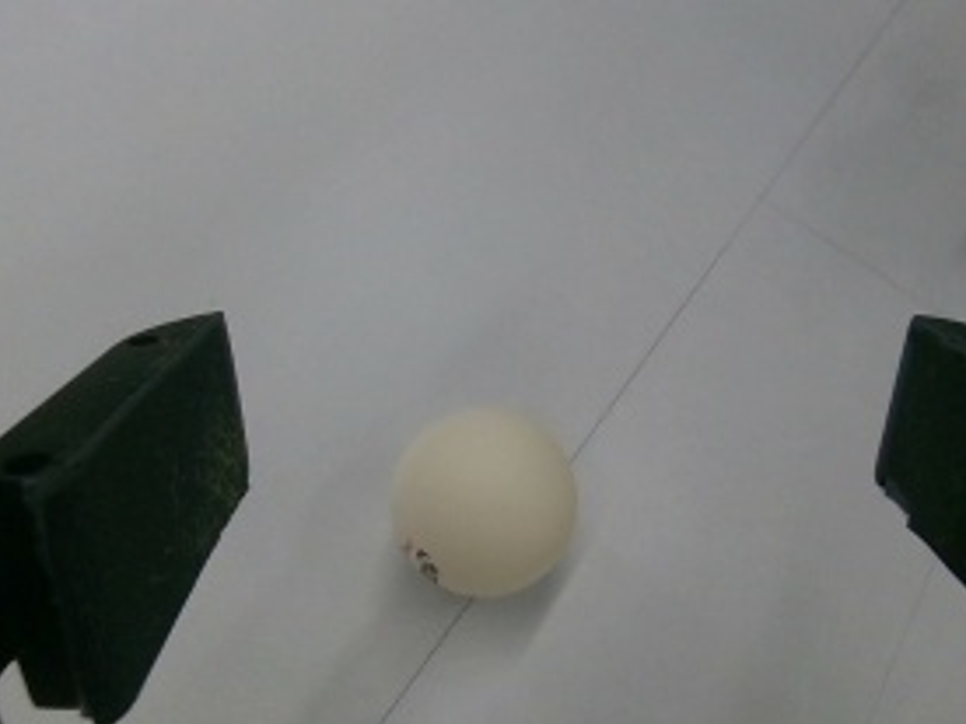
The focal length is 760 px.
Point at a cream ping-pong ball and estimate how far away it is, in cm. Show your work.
Pixel: (484, 480)
Edge pixels: (484, 410), (484, 596)
Size in pixels = 596 − 410 = 186 px
Physical size ≈ 3.8 cm
Depth = focal length × physical size / size in pixels = 760 × 3.8 / 186 = 15.5 cm
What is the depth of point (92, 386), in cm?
7.8
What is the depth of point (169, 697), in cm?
15.6
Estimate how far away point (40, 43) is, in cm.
22.6
